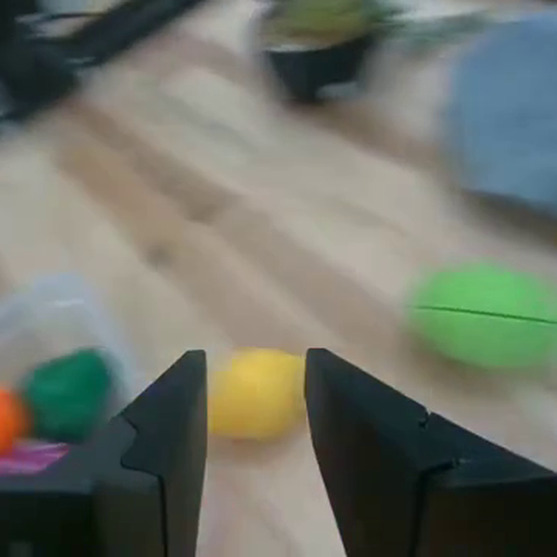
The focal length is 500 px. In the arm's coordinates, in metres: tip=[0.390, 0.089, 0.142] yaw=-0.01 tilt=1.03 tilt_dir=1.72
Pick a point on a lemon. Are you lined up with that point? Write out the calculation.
Lemon: at (254, 392)
Spot straight below the gripper: (318, 523)
Gap right in the image ≈ -0.022 m
Gap up in the image ≈ 0.052 m
Image right, in the arm's axes = (cos(yaw), sin(yaw)) = (cos(-0.01), sin(-0.01)) = (1.000, -0.010)
Image up, in the arm's axes = (-sin(yaw), cos(yaw)) = (0.010, 1.000)
Move = gap right · image right + gap up · image up = -0.022 · (1.000, -0.010) + 0.052 · (0.010, 1.000) = (-0.021, 0.052) m
New position = tip + move = (0.390, 0.089) + (-0.021, 0.052) = (0.369, 0.141) m
Length of the move = √((-0.021)² + 0.052²) = 0.056 m
Lined up (within 0.02 m)? 0.056 ≥ 0.02, so no
